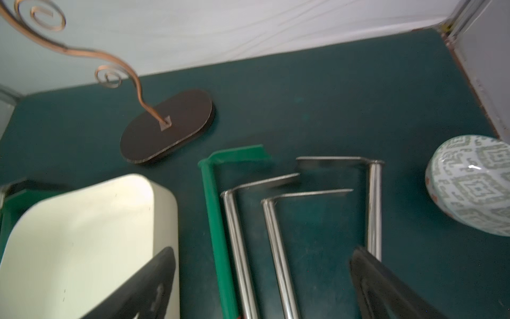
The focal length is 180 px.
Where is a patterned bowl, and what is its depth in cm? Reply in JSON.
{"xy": [468, 167], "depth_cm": 23.2}
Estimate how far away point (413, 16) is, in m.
0.379
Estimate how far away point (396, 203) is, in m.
0.282
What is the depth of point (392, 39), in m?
0.402
